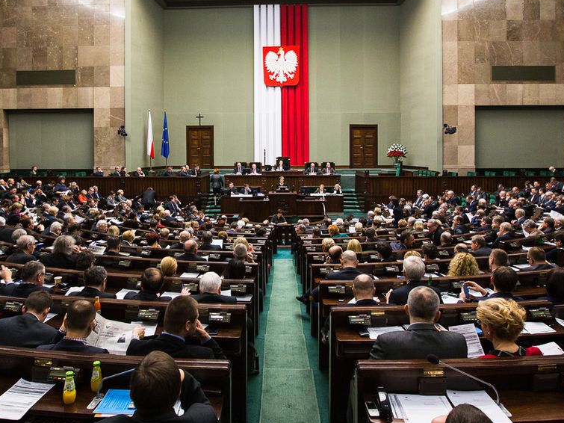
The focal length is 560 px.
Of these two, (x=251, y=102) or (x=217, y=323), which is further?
(x=251, y=102)

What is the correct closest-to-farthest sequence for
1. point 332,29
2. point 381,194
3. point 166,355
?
point 166,355, point 381,194, point 332,29

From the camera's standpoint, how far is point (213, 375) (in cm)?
306

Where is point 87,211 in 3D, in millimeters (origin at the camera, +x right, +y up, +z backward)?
(-4527, -8, -13025)

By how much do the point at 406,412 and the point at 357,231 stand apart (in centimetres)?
765

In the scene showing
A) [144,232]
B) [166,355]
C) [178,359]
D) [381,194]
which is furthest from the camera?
[381,194]

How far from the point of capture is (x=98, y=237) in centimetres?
950

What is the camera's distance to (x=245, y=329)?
437 cm

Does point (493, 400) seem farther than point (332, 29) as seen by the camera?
No

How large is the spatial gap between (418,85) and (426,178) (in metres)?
5.37

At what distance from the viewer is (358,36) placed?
24.5 m

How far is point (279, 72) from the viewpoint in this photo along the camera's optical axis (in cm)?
2440

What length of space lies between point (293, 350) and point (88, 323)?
3.05 meters

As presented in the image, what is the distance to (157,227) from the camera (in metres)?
11.1

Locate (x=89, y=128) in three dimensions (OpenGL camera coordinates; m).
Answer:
(-7.60, 3.29, -22.10)

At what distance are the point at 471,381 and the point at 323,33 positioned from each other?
76.1 feet

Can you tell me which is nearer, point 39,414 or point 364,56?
point 39,414

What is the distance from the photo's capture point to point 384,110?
80.9 feet

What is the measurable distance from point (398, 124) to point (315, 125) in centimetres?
368

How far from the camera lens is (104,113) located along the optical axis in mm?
21279

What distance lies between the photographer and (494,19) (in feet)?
67.1

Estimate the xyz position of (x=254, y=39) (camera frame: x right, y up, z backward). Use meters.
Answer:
(-1.21, 7.54, -24.47)

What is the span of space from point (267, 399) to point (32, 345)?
207 cm
